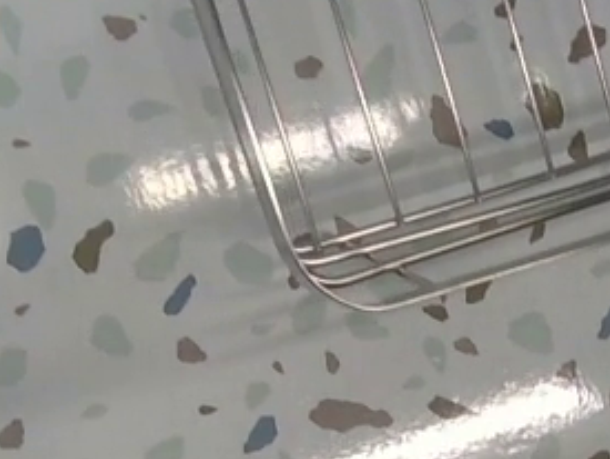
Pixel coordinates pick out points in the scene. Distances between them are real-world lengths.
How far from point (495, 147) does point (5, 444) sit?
20.7 cm

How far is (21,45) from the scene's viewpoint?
30.3 centimetres

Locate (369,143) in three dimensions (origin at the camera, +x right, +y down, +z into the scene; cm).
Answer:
(2.4, -3.1, 32.3)

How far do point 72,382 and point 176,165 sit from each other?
0.083 meters

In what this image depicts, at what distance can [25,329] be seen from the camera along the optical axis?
0.298 meters

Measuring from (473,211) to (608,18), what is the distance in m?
0.094

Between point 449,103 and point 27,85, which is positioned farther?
point 449,103

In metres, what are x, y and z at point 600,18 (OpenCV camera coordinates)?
(0.115, -0.081, 0.342)

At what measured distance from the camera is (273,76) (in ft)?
1.042

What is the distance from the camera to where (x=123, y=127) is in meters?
0.307

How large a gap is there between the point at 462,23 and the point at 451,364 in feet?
0.419

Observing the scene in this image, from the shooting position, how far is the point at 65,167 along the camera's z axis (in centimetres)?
30.3

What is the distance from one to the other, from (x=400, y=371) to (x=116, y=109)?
0.137 metres

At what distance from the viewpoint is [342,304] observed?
1.038 feet

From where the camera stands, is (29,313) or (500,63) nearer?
(29,313)

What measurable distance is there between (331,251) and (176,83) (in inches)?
3.13

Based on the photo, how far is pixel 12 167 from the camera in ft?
0.985

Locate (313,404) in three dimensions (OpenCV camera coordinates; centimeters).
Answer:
(0.3, 6.5, 31.4)

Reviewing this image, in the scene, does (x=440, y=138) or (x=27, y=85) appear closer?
(x=27, y=85)

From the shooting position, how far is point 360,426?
316 millimetres

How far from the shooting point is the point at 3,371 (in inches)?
11.63
